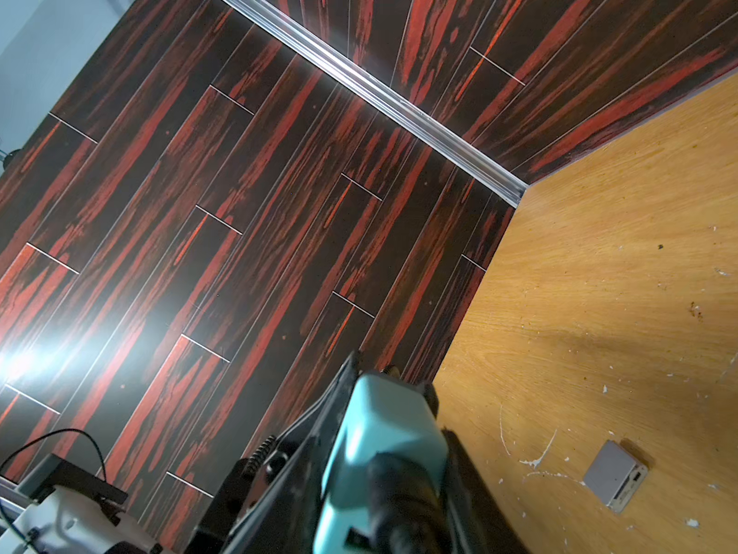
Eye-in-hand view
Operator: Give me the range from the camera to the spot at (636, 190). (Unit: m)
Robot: ~0.37m
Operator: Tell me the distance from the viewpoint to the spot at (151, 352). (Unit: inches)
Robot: ~25in
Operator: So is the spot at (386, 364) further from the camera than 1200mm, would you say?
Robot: No
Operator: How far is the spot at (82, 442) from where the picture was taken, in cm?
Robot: ~61cm
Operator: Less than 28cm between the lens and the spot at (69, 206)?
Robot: No
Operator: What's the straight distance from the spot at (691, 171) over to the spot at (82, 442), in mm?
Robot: ~1019mm
